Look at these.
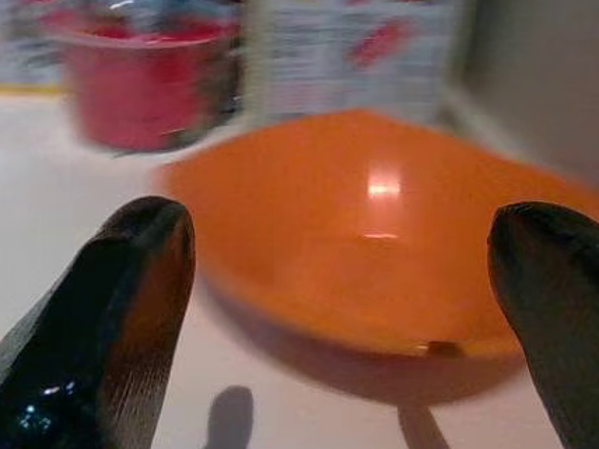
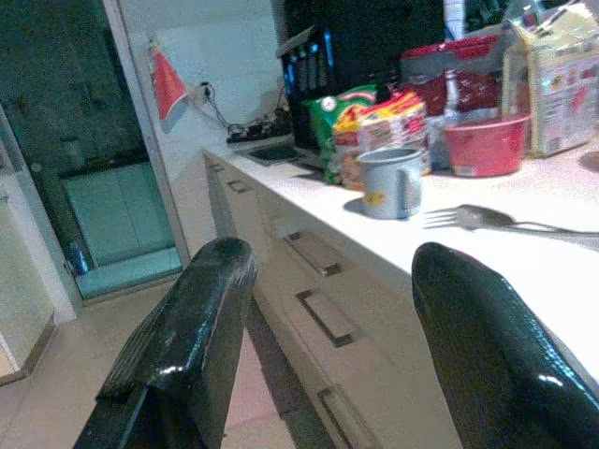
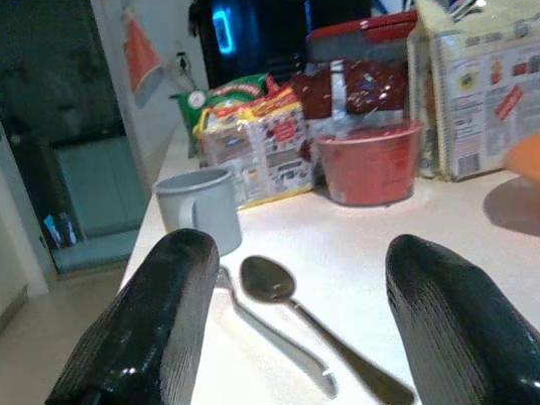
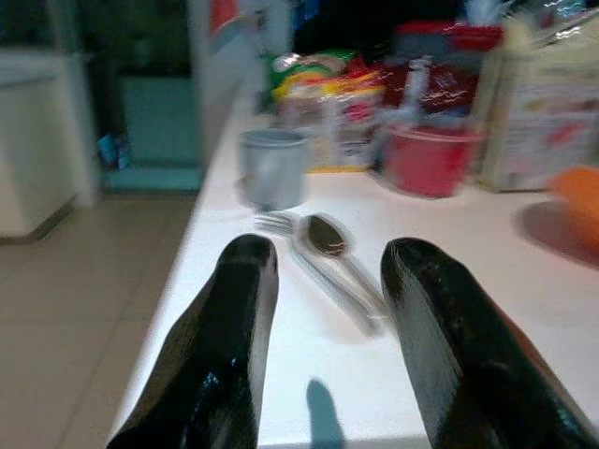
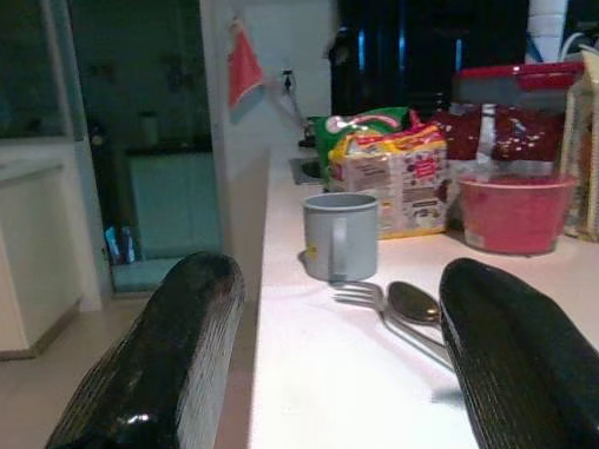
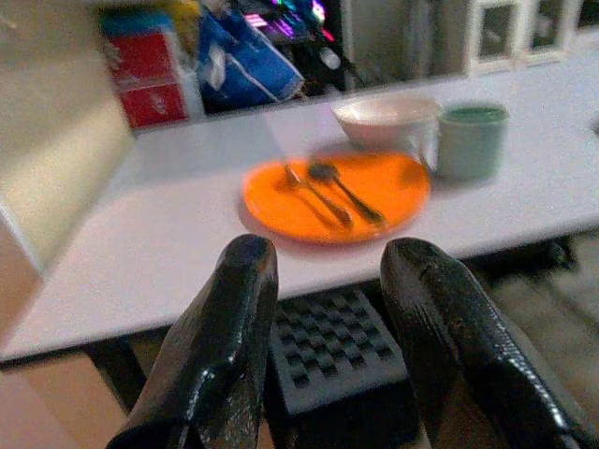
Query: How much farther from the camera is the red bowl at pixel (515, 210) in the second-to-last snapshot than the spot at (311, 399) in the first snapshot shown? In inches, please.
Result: 11.4
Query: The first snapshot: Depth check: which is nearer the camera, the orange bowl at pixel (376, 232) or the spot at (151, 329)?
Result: spot at (151, 329)
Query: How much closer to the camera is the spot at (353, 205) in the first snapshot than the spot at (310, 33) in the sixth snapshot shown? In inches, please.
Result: 36.0
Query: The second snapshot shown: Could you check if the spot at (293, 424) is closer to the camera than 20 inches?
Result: no
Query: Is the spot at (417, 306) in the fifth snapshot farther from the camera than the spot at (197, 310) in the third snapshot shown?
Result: yes
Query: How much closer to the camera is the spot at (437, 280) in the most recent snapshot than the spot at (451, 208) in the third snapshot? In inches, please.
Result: 14.1
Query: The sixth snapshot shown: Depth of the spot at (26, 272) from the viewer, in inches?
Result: 17.0
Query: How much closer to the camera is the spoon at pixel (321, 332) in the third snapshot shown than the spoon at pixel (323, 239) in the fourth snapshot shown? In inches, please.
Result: 3.7
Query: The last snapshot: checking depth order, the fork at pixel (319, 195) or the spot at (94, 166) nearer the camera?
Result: fork at pixel (319, 195)
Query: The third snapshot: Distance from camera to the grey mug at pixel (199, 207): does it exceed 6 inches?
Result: yes
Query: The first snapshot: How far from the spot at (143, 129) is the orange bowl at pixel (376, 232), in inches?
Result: 6.9
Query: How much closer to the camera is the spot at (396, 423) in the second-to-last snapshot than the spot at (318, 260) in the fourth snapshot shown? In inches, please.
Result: 2.8
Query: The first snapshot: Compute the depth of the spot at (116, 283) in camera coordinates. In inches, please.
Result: 2.8
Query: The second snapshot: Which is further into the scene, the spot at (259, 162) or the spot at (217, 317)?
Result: spot at (259, 162)
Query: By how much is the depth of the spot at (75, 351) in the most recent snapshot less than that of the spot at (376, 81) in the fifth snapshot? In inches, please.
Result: 16.7
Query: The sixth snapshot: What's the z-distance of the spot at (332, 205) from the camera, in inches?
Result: 16.1
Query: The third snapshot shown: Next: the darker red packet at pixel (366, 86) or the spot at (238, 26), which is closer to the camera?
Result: darker red packet at pixel (366, 86)
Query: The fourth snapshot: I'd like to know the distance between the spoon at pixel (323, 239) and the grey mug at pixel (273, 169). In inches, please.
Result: 4.1
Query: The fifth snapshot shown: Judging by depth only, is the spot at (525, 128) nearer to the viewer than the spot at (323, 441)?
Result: no
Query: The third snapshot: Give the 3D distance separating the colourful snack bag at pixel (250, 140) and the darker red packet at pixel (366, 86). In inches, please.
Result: 6.5
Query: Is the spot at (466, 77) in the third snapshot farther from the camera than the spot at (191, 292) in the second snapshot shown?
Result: yes
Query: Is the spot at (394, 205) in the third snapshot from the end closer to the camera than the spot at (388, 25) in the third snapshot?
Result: yes
